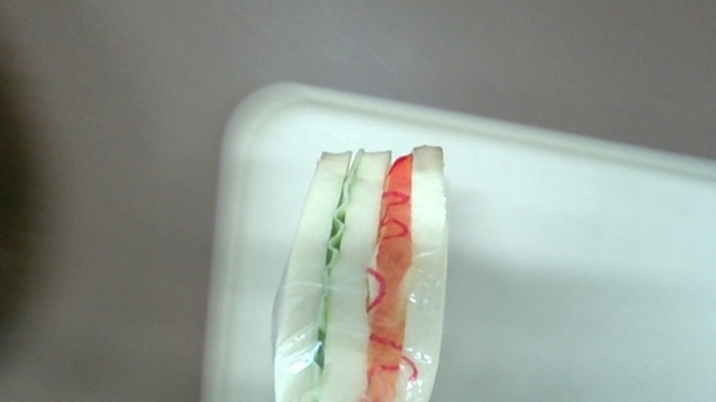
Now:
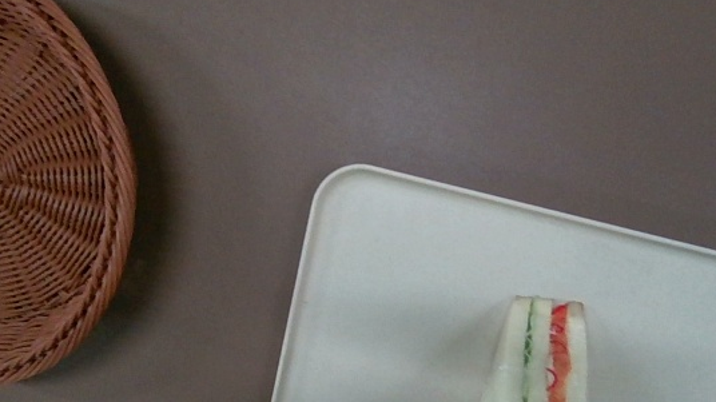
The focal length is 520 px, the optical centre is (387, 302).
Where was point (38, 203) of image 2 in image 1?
out of view
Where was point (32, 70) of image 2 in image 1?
out of view
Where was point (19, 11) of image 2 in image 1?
out of view
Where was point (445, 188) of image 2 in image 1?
[414, 114]
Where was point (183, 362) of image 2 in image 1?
[83, 375]
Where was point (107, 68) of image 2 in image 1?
out of view
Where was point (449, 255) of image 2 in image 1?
hidden
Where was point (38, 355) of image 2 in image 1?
out of view
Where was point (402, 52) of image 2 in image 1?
out of view
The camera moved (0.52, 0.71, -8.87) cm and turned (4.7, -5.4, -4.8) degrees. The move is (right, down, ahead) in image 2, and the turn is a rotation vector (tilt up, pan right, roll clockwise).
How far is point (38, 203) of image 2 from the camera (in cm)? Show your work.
Match in image 1: out of view, so can't triangulate
Estimated depth ≈ 37.6 cm
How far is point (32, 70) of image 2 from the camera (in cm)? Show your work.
Match in image 1: out of view, so can't triangulate
Estimated depth ≈ 35.9 cm
